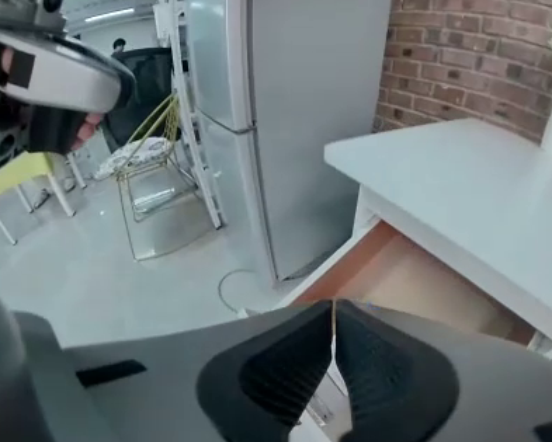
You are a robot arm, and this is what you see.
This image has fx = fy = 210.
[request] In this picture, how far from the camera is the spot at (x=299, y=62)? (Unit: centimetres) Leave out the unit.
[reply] 44.1
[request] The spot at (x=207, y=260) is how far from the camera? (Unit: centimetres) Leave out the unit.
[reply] 116.8
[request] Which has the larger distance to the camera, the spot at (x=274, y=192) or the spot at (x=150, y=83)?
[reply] spot at (x=150, y=83)
